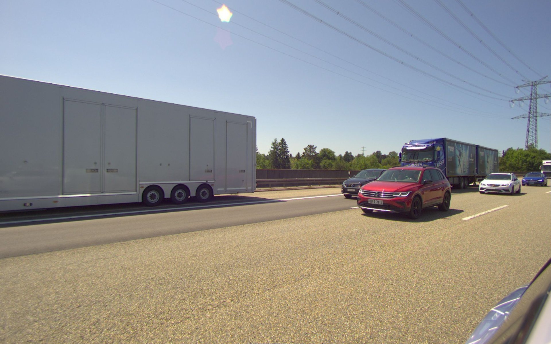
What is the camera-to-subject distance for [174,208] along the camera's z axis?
10509 millimetres

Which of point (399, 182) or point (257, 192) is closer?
point (399, 182)

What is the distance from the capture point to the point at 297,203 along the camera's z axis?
1205 cm

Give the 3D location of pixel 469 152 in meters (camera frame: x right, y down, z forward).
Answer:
(17.18, -1.39, 24.77)

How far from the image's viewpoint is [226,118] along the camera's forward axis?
1325 centimetres

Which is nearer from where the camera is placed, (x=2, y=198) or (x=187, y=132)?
(x=2, y=198)

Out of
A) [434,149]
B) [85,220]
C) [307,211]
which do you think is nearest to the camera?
[85,220]

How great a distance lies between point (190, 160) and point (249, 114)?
151 inches

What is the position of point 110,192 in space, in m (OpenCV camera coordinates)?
(-5.73, 0.83, 10.11)

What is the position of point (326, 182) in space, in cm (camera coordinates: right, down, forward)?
(482, 116, 2532)

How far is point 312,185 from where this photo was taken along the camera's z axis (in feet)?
75.9

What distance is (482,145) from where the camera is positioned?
27.4 meters

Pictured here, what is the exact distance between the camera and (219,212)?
31.6 feet

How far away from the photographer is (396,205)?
8.58m

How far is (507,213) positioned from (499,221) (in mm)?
2071

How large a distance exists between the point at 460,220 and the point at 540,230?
176 centimetres

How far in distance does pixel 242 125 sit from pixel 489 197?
14217 millimetres

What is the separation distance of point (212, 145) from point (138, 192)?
3.62 m

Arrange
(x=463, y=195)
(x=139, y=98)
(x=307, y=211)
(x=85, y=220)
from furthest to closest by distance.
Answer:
1. (x=463, y=195)
2. (x=139, y=98)
3. (x=307, y=211)
4. (x=85, y=220)

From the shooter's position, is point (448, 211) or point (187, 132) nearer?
point (448, 211)

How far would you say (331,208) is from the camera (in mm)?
10599

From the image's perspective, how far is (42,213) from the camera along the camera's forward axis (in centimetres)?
909

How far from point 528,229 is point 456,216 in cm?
207
